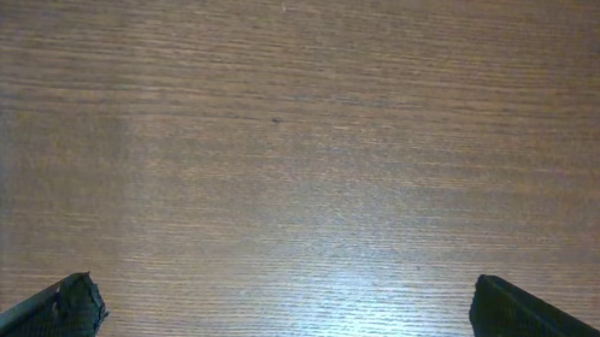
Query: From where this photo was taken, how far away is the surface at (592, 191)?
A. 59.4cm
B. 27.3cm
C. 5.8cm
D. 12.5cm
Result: B. 27.3cm
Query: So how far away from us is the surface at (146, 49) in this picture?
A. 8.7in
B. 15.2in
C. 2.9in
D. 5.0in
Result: A. 8.7in
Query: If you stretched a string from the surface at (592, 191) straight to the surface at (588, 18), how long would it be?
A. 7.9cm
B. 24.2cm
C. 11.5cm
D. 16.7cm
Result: C. 11.5cm
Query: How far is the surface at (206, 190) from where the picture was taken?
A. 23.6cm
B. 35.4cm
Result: A. 23.6cm
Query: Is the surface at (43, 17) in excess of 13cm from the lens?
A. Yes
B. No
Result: A. Yes
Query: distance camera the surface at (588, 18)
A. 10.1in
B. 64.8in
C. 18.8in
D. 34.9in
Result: A. 10.1in
